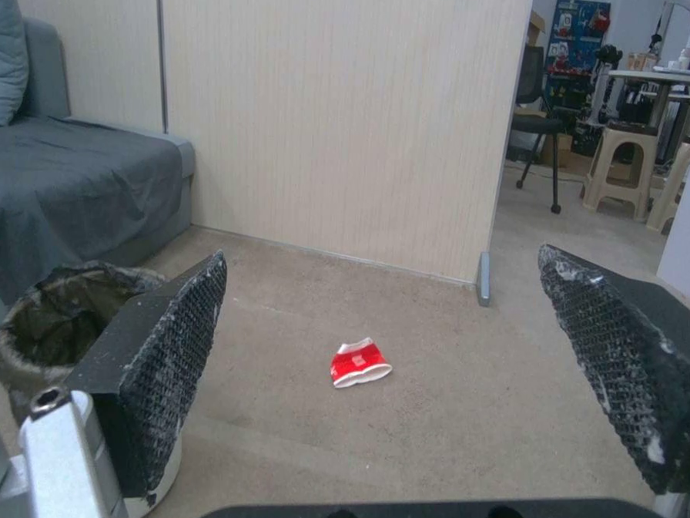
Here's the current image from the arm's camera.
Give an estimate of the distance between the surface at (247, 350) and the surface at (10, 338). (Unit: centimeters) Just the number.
51.8
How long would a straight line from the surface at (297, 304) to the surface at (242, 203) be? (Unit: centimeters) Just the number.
53.5
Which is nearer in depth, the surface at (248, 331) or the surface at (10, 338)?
surface at (10, 338)
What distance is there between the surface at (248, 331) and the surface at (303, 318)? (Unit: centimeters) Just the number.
16.8
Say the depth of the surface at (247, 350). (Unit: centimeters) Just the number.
99.6
